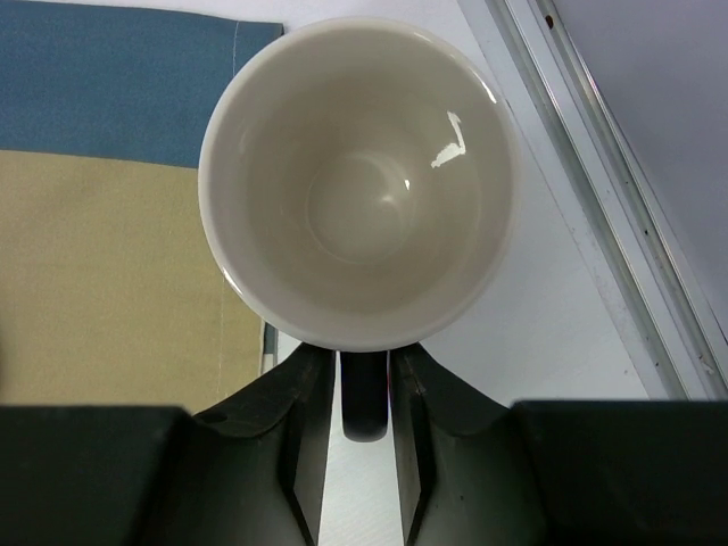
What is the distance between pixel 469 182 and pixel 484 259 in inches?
1.04

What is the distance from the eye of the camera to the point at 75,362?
210mm

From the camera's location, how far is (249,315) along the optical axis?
0.690 feet

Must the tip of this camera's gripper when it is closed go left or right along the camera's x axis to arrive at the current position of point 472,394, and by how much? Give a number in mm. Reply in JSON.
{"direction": "right", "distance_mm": 22}

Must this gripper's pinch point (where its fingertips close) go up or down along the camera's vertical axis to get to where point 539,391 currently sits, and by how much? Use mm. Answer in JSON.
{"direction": "down", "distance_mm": 38}

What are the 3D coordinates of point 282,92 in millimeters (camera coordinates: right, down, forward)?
(-21, -49, 121)

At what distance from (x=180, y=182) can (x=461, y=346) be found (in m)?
0.152

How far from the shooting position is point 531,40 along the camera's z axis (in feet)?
0.716

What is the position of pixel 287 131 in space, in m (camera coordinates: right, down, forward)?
(-0.021, -0.041, 0.131)

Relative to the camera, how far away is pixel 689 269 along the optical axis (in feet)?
0.750

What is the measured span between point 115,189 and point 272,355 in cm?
10.6

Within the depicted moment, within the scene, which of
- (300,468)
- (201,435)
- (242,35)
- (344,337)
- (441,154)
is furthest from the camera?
(242,35)

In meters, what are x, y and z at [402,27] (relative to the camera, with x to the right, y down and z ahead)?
(0.011, -0.062, 0.113)

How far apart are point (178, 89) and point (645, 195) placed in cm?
23.7

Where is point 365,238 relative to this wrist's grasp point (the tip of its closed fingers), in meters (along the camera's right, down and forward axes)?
(0.002, -0.032, 0.006)

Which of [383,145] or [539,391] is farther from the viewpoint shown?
[539,391]

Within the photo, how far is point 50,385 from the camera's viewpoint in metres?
0.211

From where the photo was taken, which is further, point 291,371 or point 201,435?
point 291,371

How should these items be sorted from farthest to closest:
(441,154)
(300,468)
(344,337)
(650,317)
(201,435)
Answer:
1. (650,317)
2. (441,154)
3. (344,337)
4. (300,468)
5. (201,435)

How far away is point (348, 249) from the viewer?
0.155 metres

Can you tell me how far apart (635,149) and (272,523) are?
251mm

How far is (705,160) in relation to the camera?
7.93 inches

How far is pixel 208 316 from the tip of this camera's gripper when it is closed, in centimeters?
9.4

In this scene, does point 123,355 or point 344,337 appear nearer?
point 344,337

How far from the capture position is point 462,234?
5.15 inches

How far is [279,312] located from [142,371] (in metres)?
0.133

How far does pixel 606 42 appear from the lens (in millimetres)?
216
